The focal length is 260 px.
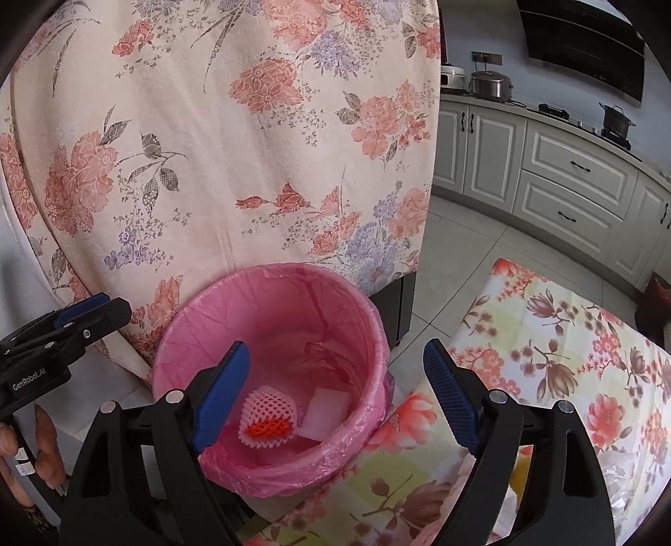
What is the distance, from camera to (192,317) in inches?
10.78

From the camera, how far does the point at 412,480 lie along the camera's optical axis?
17.7 centimetres

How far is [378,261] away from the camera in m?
0.54

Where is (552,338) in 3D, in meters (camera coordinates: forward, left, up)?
(0.246, -0.285, -0.080)

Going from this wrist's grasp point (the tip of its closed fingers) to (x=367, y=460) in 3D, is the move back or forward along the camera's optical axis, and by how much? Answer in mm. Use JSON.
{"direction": "forward", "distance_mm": 71}

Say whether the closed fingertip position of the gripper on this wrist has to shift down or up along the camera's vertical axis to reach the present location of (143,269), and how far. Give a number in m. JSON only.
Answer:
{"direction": "up", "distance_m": 0.045}

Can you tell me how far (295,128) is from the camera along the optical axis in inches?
10.76

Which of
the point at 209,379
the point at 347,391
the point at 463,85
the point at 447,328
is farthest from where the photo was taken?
the point at 463,85

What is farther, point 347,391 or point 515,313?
point 347,391

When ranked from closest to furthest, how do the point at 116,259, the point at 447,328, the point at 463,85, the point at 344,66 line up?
the point at 116,259, the point at 344,66, the point at 447,328, the point at 463,85

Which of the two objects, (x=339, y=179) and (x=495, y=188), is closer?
(x=339, y=179)

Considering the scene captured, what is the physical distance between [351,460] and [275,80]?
15.93 inches

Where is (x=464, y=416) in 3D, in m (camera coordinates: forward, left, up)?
(0.071, -0.043, -0.047)

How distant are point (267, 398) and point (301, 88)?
1.316ft

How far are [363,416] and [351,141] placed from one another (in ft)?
1.18

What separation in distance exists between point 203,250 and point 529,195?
1672 mm

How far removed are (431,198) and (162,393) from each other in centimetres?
195.1

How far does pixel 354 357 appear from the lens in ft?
1.11

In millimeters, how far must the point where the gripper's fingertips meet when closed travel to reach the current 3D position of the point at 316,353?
289

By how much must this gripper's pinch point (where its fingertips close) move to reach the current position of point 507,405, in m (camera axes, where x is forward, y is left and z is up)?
(-0.065, -0.055, -0.006)

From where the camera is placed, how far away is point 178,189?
23.8 cm

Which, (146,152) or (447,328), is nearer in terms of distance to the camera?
(146,152)

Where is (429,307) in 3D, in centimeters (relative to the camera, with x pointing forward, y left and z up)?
(109.0, -40.9, -13.2)

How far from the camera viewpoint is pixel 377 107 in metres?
0.35

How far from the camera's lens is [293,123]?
0.878 ft

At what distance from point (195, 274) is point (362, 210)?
0.29m

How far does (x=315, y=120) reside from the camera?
0.952ft
